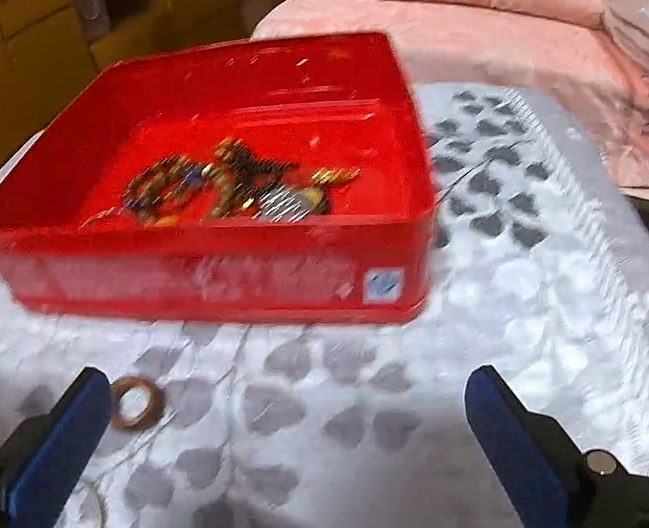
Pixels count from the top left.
Which one is more in the foreground, pixel (475, 249) or pixel (352, 56)? Format: JSON
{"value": "pixel (475, 249)"}

distance from pixel (352, 56) to pixel (497, 362) (centimeters)? No need to be exact. Format: JSON
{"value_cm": 26}

How far back from the lens is pixel (548, 350) (centimeters)? No need to be exact. Format: JSON
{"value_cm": 19}

farther from camera: pixel (363, 426) or pixel (582, 116)? Format: JSON
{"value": "pixel (582, 116)"}

